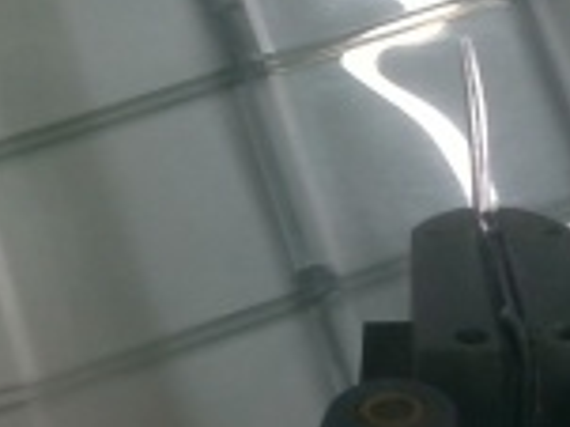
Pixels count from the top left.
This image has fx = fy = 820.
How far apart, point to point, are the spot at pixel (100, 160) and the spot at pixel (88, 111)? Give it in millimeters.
10 mm
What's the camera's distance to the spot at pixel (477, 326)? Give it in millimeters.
80 mm
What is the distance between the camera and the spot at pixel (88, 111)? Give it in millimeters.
175 mm
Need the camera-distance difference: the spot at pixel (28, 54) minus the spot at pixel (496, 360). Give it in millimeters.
101 mm
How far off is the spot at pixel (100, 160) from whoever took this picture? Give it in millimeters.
173 mm
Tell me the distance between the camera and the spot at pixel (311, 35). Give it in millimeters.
171 mm
